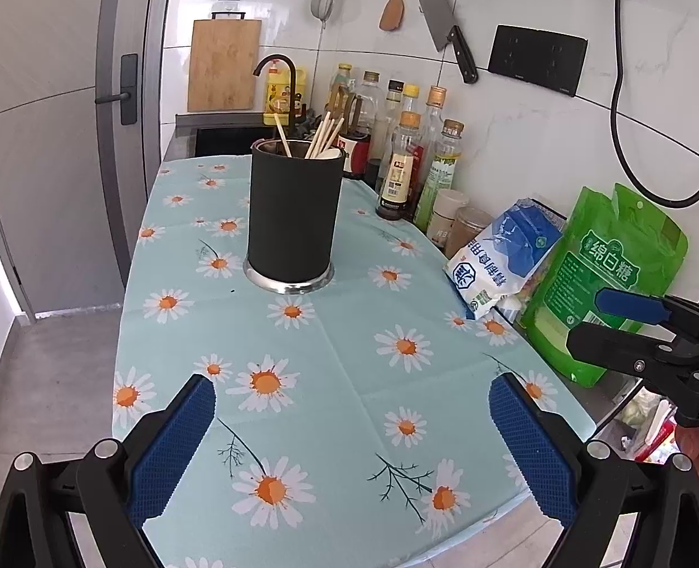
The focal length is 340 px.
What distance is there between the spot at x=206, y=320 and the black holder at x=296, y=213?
~15.2 cm
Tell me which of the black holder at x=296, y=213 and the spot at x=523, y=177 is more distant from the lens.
the spot at x=523, y=177
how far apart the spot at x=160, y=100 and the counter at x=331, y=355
~122.4 cm
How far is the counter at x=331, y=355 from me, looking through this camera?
~34.3 cm
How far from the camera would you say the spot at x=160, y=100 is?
~101.2 cm
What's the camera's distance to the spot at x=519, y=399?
~9.1 cm
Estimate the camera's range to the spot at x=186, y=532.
~17.6 cm
